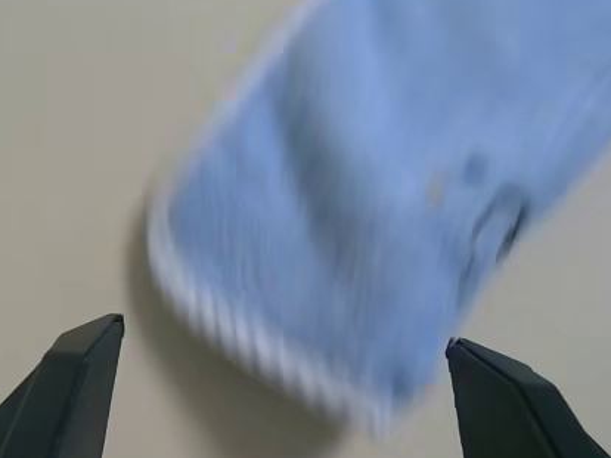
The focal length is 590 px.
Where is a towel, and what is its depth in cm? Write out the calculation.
Location: (434, 98)
Edge pixels: (288, 22), (543, 213)
Span in the image = √((543 − 288)² + (213 − 22)²) = 319 px
Real span ≈ 11.1 cm
Depth = focal length × real span ÷ span in the image = 590 × 11.1 ÷ 319 = 20.5 cm
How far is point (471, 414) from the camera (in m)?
0.11
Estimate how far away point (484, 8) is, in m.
0.22
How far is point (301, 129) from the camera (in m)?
0.20
